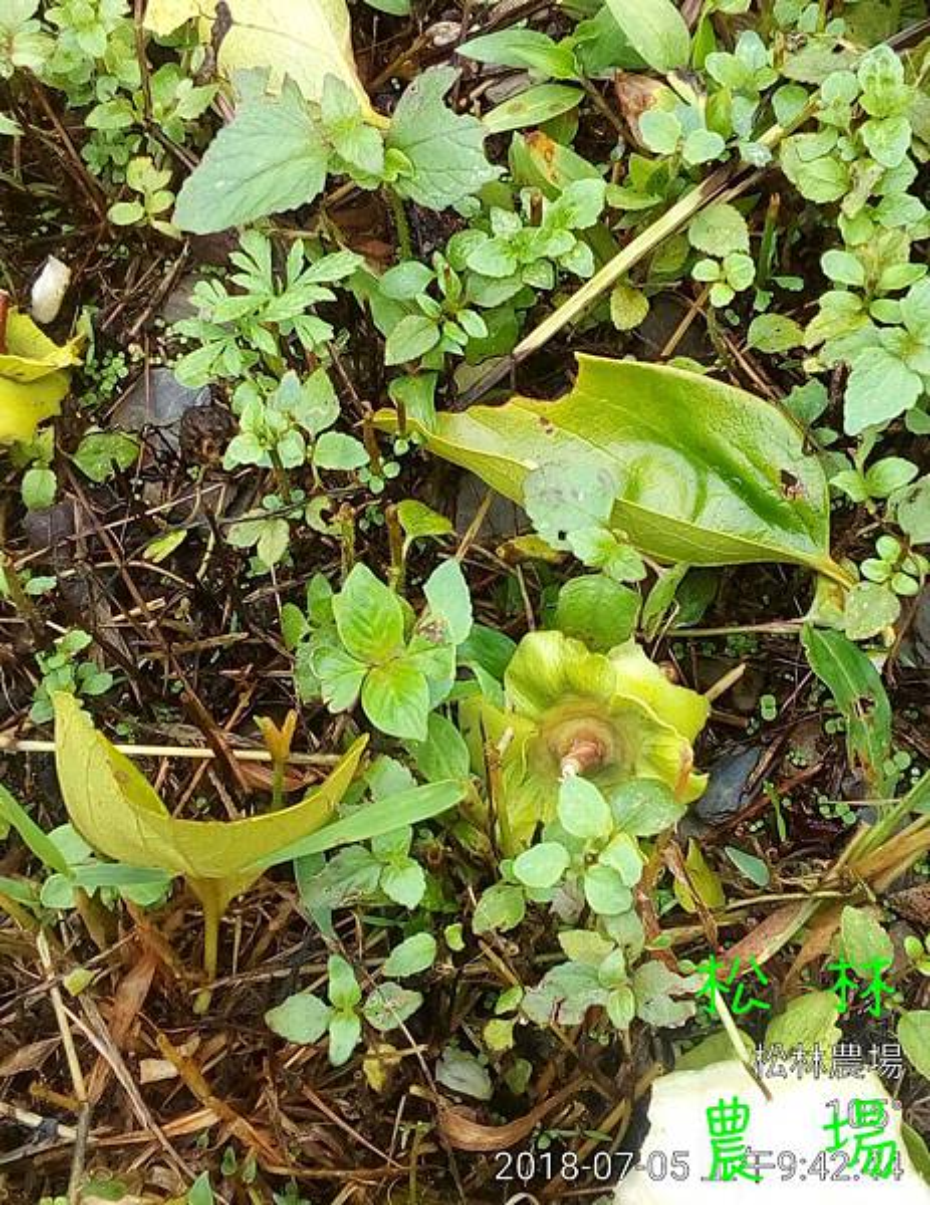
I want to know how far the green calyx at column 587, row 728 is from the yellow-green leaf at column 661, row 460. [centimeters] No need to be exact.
7
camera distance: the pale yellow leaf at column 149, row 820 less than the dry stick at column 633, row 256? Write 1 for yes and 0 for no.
1
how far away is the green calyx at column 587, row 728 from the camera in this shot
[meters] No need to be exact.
0.48
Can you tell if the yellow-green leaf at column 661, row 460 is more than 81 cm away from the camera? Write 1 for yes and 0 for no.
0
